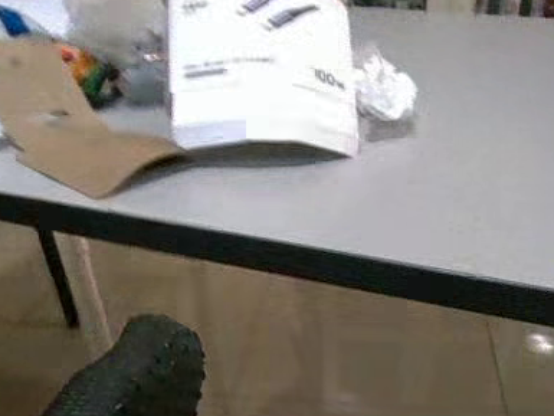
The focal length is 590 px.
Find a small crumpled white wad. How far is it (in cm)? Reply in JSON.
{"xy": [387, 87], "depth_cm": 32.9}
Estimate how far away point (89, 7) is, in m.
0.37
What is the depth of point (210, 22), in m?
0.31
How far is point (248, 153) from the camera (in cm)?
30.8
